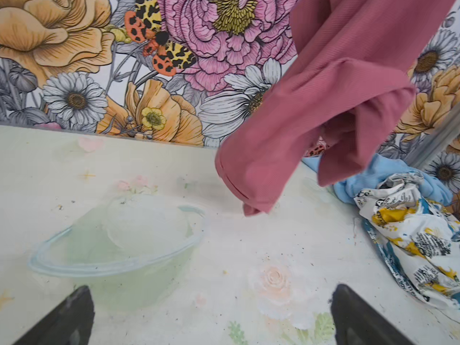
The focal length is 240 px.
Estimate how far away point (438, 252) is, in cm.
44.5
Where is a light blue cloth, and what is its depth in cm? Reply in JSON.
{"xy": [382, 167], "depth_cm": 55.8}
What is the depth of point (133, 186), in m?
0.477
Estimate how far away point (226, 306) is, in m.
0.356
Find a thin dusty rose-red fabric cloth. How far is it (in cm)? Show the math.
Position in the image: (367, 18)
Edges: (297, 49), (406, 107)
Span in pixels = sqrt((406 - 297)**2 + (107 - 49)**2) = 123 px
Actual span ~ 12.2 cm
Distance = focal length * actual span / span in pixels = 240 * 12.2 / 123 = 23.8 cm
